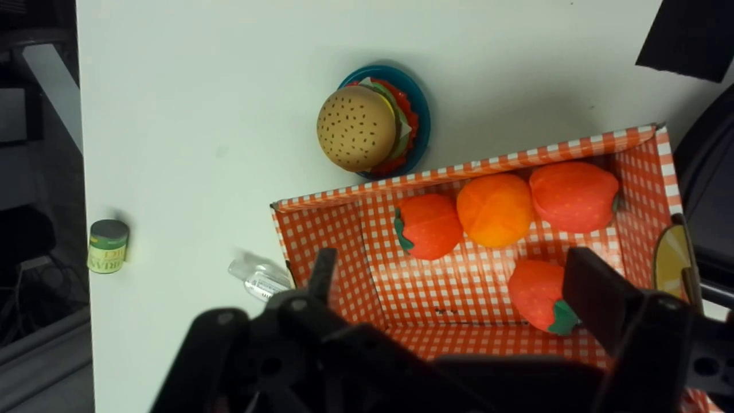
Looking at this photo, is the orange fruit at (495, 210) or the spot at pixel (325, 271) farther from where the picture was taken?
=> The orange fruit at (495, 210).
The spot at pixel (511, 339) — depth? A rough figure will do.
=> 35 centimeters.
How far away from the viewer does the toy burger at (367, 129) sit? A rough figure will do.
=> 31 centimeters.
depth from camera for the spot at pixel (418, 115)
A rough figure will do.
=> 36 centimeters.
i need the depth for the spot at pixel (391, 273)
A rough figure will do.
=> 40 centimeters.
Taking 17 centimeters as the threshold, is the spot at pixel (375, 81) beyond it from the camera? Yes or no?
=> Yes.
